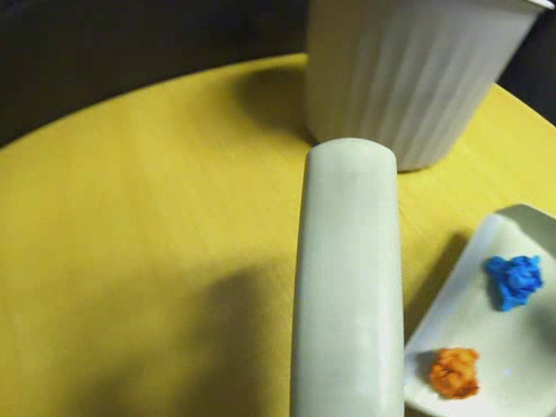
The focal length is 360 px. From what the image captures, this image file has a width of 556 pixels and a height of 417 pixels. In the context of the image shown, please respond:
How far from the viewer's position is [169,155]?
14.12 inches

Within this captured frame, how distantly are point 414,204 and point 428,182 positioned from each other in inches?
1.54

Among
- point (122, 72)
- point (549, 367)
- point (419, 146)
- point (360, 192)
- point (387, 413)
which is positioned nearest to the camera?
point (387, 413)

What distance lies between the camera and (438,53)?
0.735 ft

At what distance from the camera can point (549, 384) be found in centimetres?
18.2

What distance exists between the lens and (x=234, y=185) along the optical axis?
328 mm

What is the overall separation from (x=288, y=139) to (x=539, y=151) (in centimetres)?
33.9

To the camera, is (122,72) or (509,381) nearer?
(509,381)

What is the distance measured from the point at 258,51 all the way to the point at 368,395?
1.685 feet

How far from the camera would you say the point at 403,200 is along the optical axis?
1.049ft

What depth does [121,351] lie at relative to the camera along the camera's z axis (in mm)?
224

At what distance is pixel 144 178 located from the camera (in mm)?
337

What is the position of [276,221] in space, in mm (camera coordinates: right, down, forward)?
(-2, 12, 300)

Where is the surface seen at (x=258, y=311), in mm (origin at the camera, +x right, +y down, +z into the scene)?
(-15, 83, 245)

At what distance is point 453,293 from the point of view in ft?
0.768

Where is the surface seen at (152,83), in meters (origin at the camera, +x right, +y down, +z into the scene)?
(-0.179, -0.203, 0.453)

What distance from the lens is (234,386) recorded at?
20.8cm

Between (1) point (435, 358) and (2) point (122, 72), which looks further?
(2) point (122, 72)

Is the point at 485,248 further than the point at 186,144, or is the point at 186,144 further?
the point at 186,144

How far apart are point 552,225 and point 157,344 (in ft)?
1.107

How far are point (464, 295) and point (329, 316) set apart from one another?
18.7 centimetres

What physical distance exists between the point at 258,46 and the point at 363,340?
490mm

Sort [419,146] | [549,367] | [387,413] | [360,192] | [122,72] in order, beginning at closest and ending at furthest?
[387,413] → [360,192] → [549,367] → [419,146] → [122,72]
